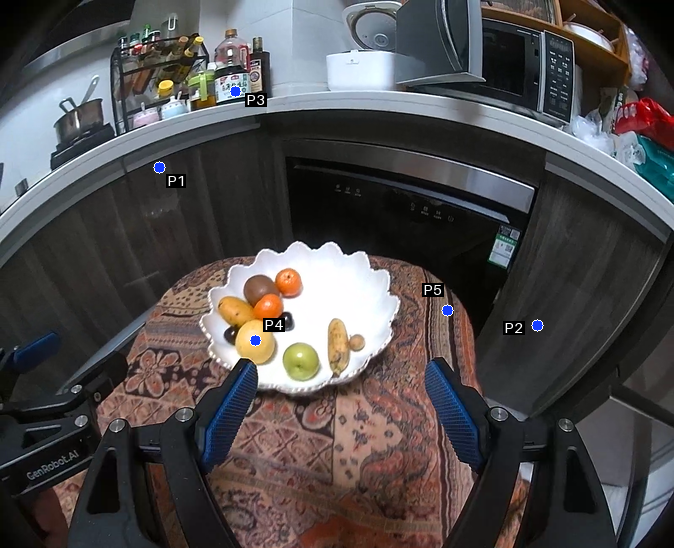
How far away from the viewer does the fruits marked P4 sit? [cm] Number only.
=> 32.5
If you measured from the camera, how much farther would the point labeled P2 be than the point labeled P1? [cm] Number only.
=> 6.0
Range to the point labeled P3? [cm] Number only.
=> 49.4
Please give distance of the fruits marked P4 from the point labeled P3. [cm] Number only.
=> 63.2
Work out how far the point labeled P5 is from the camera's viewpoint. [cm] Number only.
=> 42.9
